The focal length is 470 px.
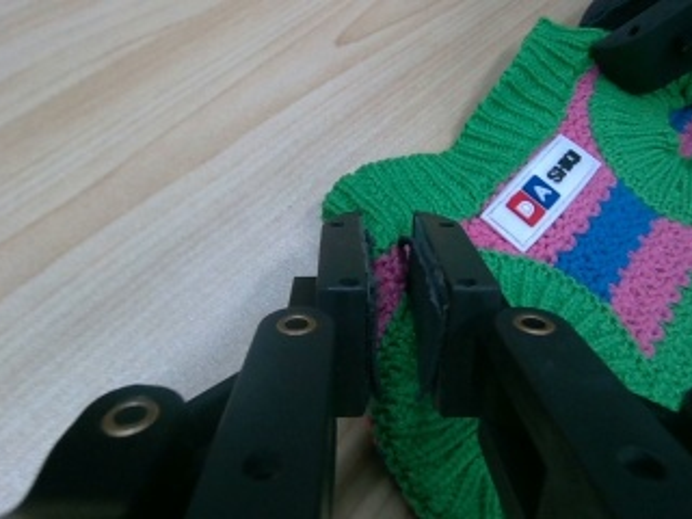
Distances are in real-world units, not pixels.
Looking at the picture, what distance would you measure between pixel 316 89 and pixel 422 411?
101mm

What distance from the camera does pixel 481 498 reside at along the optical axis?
8.1 cm

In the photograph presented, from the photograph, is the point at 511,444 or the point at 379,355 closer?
the point at 511,444

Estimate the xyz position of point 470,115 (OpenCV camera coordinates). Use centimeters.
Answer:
(3.5, -4.0, 13.0)

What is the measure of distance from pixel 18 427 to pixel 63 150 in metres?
0.072

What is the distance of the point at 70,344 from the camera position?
0.346 ft

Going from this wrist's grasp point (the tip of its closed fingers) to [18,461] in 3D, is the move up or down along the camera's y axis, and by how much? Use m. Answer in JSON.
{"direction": "down", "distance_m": 0.033}

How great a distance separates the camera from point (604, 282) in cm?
10.3

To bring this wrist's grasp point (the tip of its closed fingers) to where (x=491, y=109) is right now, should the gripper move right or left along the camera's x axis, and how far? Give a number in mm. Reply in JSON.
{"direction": "right", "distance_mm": 28}

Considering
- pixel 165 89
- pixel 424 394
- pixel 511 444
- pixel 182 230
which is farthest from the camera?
pixel 165 89

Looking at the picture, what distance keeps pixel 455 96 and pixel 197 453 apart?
126mm

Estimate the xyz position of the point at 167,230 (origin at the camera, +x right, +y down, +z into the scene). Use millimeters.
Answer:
(-45, -7, 119)

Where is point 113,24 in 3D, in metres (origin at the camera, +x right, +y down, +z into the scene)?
(-0.075, -0.075, 0.151)

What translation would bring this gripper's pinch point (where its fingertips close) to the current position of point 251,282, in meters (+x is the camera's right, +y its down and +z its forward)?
(-0.035, -0.002, 0.001)

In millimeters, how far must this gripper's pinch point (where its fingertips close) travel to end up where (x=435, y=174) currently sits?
30

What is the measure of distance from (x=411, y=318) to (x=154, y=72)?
11.0 cm

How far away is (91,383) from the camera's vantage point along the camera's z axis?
102 mm

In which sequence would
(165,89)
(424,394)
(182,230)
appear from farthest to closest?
(165,89) > (182,230) > (424,394)

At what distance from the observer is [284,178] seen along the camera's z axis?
12.8 cm

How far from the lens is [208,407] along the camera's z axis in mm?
65

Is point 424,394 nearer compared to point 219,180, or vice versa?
point 424,394

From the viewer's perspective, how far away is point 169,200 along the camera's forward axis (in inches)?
4.85

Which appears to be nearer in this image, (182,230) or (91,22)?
(182,230)

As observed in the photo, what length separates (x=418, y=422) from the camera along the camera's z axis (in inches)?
3.43

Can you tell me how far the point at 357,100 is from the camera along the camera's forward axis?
0.142m

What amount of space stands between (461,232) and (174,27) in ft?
0.396

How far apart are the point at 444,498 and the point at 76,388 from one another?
0.259ft
